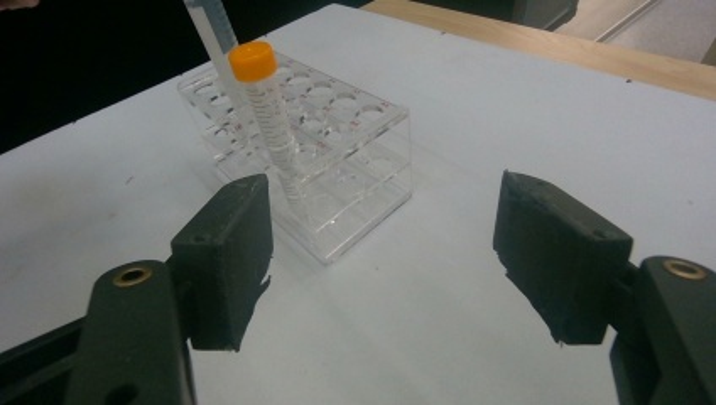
Which one's nearer, the surface at column 644, row 238 or the surface at column 465, row 142? Answer: surface at column 644, row 238
Which one's nearer, the surface at column 232, row 284 or the surface at column 645, row 206? Answer: surface at column 232, row 284
Which one's nearer, the surface at column 559, row 228 or the surface at column 90, row 269? Answer: surface at column 559, row 228
So how far away from us is the surface at column 169, row 284 in this picture, in cm? Number only. Answer: 6.6
